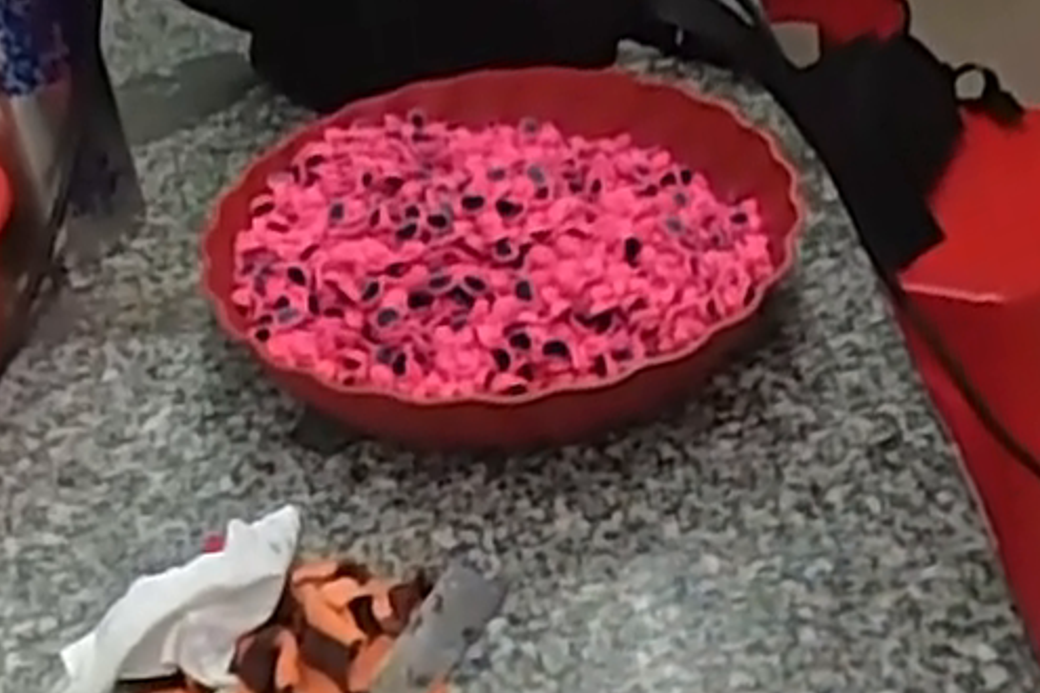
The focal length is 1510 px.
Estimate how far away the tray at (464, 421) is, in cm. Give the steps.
Endpoints: (201, 257), (791, 257)
True size ≈ 25.1 cm
Size in pixels = 791 − 201 = 590 px
Distance from the camera = focal length × true size ÷ size in pixels = 1510 × 25.1 ÷ 590 = 64.2 cm
